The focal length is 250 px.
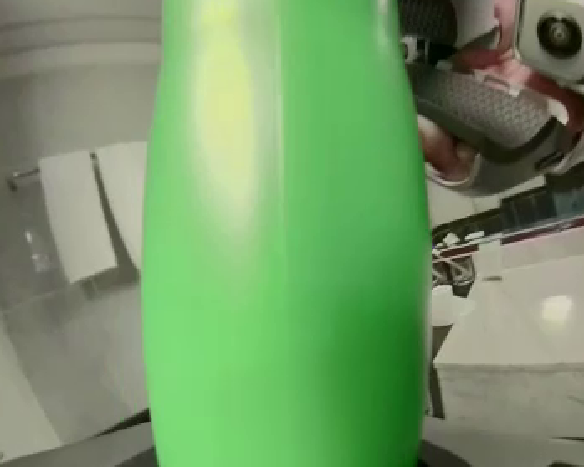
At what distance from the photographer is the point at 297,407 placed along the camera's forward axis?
38 mm

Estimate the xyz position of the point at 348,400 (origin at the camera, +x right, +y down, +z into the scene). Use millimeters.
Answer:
(11, 31, 41)

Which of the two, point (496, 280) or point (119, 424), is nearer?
point (119, 424)

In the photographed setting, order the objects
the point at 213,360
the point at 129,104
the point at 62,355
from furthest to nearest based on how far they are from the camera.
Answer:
the point at 129,104, the point at 62,355, the point at 213,360

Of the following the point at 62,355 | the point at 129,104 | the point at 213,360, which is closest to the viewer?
the point at 213,360

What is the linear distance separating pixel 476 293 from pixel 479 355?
0.384m

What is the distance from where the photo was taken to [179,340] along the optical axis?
4.4 centimetres

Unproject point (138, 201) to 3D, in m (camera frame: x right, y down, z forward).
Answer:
(-0.420, -0.098, 0.634)

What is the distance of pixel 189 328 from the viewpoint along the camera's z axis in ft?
0.141

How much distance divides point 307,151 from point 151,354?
0.055 metres

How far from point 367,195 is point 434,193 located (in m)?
2.695

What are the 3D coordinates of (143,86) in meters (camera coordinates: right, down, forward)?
(-0.560, -0.590, 0.843)

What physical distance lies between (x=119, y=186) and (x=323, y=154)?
755 mm

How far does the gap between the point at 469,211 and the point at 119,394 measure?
8.968 ft

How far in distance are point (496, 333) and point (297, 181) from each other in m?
0.733

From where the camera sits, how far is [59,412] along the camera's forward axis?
397mm

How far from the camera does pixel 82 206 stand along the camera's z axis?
544 millimetres

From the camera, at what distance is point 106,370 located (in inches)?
20.26

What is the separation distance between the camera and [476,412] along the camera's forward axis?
0.441 meters

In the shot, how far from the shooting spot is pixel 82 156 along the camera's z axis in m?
0.582

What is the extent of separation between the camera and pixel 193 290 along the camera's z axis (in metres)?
0.044

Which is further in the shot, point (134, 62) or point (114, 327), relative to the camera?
point (134, 62)
